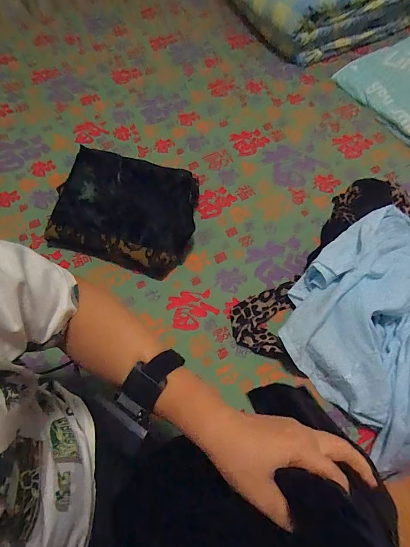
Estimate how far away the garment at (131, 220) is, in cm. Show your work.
Opposite edges: (57, 189), (194, 231)
True span ≈ 31.9 cm
Apparent span = √((194 - 57)² + (231 - 189)²) = 143 px
Focal length ≈ 330 px
Depth = focal length × true span / apparent span = 330 × 31.9 / 143 = 73.6 cm
